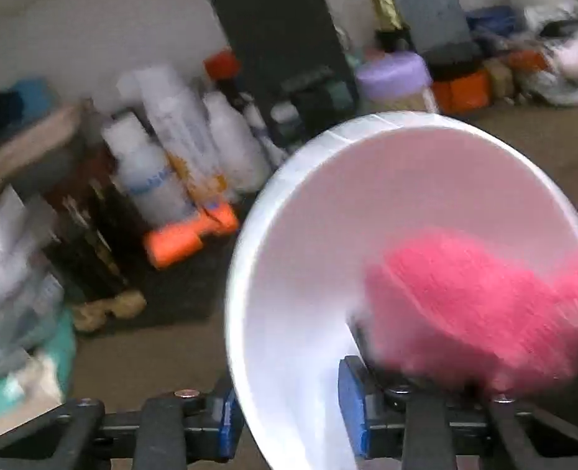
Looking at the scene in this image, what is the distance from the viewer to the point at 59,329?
284mm

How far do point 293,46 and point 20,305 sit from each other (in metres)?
0.236

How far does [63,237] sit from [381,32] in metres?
0.313

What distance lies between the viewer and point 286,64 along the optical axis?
10.64 inches

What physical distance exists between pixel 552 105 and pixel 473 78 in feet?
0.227

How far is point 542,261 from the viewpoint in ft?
0.464

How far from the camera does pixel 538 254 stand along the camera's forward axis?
142 mm

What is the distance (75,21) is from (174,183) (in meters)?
0.174

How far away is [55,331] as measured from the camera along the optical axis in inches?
11.05

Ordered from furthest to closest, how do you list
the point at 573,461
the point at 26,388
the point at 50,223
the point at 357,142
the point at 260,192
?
1. the point at 260,192
2. the point at 50,223
3. the point at 26,388
4. the point at 357,142
5. the point at 573,461

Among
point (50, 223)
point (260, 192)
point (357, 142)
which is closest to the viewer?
point (357, 142)

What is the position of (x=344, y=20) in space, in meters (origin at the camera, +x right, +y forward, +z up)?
(0.050, 0.396, 0.200)

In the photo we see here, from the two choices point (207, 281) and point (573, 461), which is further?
point (207, 281)

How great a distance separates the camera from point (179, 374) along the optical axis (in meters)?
0.239

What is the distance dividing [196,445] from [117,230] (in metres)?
0.256

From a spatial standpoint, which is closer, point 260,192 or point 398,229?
point 398,229

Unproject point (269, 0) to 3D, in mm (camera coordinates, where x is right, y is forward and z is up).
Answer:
(-12, 251, 140)

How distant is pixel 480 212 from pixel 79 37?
359 millimetres

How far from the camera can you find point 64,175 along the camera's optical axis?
1.086 ft

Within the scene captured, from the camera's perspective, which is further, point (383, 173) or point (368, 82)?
point (368, 82)

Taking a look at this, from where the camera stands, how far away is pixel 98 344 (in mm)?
287

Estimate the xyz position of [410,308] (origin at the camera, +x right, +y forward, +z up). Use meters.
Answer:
(0.030, 0.109, -0.018)

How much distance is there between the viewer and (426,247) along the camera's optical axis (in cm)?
11.4
